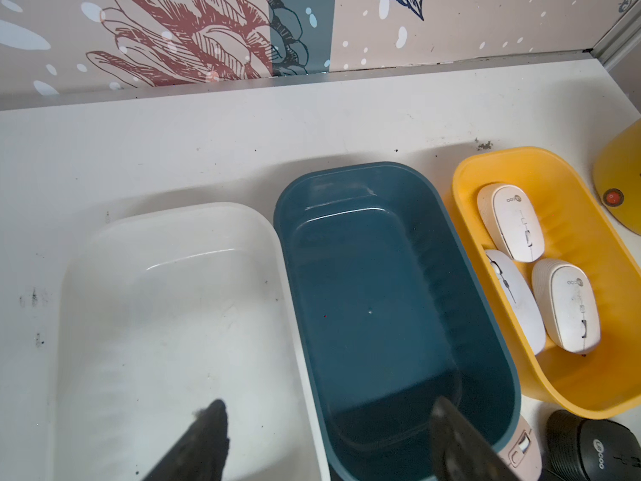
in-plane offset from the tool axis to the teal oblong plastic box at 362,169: right by 3 cm, up by 3 cm
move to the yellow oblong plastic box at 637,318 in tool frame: right by 31 cm, down by 10 cm, forward by 17 cm
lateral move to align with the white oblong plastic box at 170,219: left by 13 cm
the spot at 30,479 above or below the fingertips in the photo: below
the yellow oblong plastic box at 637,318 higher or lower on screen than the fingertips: higher
